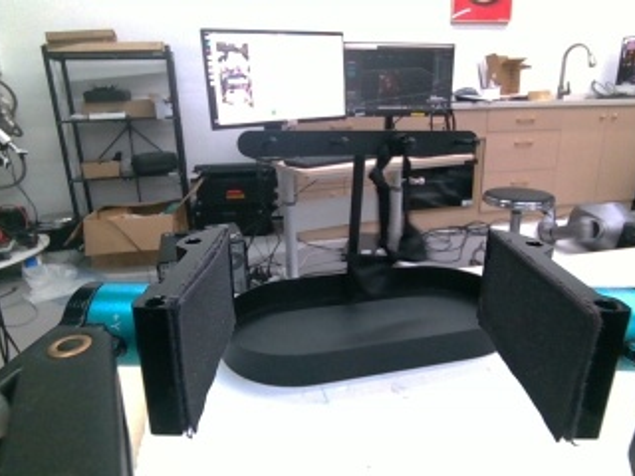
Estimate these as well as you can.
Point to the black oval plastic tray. <362, 328>
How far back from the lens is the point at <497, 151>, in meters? 2.91 meters
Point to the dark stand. <358, 169>
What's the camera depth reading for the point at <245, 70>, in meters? 1.65 meters
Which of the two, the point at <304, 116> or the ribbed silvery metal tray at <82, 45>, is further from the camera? No ribbed silvery metal tray visible
